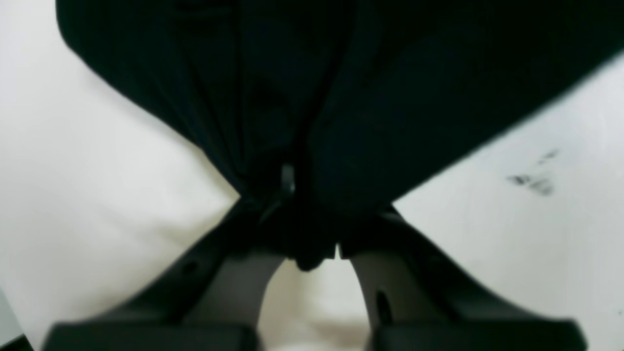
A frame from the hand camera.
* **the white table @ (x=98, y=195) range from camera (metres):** 0.209
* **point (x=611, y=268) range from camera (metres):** 0.104
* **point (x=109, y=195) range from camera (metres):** 0.204
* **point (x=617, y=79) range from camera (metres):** 0.090
